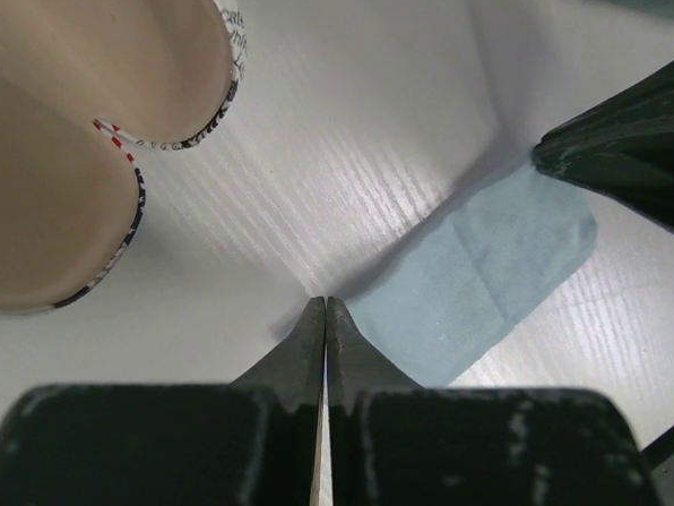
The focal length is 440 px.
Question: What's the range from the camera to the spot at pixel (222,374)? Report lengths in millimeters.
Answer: 164 millimeters

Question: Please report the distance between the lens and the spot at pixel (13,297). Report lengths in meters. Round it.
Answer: 0.10 meters

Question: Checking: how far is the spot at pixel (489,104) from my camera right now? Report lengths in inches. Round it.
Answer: 7 inches

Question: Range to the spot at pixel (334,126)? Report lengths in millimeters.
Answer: 152 millimeters

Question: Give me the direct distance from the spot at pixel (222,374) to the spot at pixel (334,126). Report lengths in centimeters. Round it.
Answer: 10 centimeters

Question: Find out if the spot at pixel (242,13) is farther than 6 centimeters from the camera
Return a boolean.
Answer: True

